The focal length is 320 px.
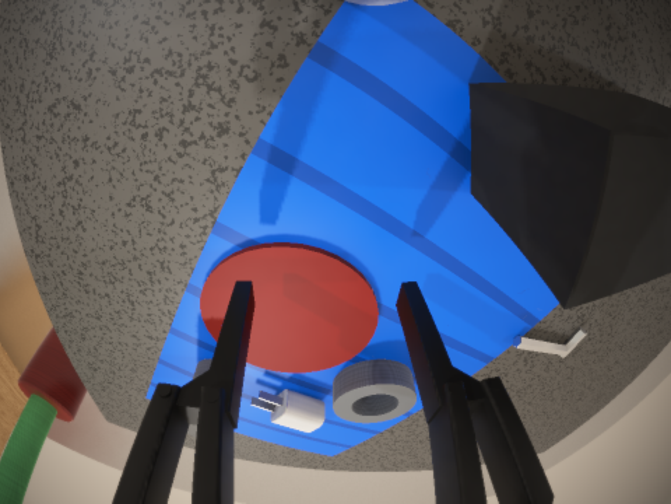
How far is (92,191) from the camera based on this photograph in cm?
12.0

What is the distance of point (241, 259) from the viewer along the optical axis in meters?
0.141

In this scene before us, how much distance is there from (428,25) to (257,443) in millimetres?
353

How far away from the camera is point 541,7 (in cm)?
8.2

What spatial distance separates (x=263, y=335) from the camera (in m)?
0.171

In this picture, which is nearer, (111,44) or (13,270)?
(111,44)

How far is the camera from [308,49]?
3.78 inches

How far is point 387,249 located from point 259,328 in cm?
8.2

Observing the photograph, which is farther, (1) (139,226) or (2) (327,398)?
(2) (327,398)

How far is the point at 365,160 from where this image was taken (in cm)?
12.1

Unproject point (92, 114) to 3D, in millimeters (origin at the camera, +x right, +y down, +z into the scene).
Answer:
(-105, -61, 99)

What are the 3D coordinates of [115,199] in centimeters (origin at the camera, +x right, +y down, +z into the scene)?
(-10.5, -2.5, 12.4)

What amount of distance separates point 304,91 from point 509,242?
12.1cm

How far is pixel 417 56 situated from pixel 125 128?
12.1 cm

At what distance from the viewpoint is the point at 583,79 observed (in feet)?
0.319

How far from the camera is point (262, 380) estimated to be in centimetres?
20.4

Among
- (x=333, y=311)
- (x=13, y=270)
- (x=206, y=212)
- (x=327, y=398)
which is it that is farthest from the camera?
(x=13, y=270)
